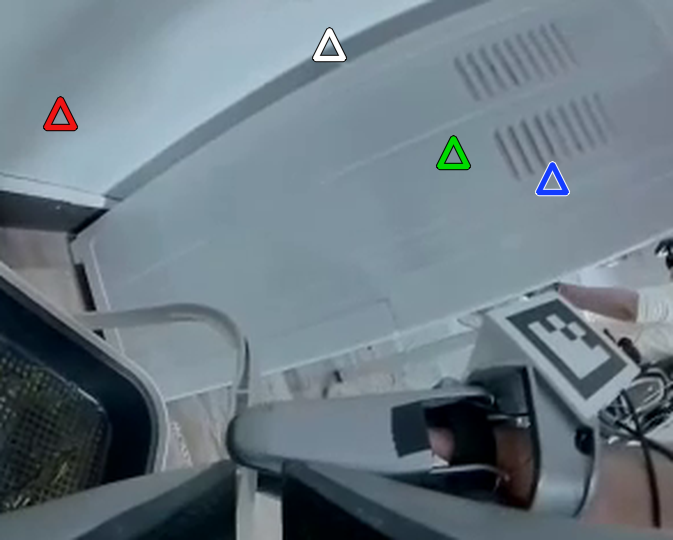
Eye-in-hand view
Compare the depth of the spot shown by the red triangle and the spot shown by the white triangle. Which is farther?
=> spot shown by the white triangle
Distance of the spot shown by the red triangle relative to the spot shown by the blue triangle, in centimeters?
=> 41.8
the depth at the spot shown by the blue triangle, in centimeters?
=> 29.1
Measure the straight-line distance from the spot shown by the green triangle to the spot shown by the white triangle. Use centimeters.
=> 15.7
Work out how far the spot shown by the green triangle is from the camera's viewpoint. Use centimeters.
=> 30.4
